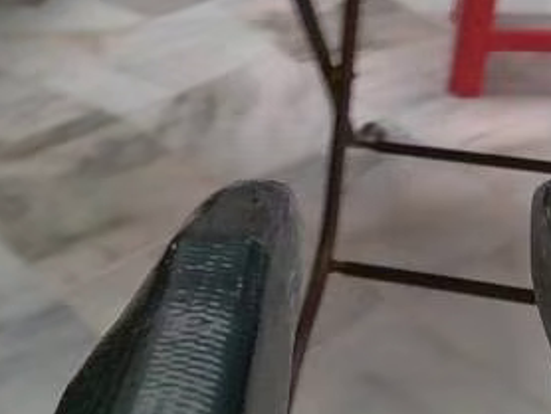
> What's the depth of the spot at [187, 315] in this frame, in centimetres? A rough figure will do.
6 cm
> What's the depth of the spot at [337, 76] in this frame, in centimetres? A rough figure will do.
90 cm
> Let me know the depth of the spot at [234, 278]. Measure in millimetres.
68 mm
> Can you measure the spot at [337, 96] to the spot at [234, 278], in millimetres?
857 mm
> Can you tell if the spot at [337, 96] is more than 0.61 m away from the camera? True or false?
true
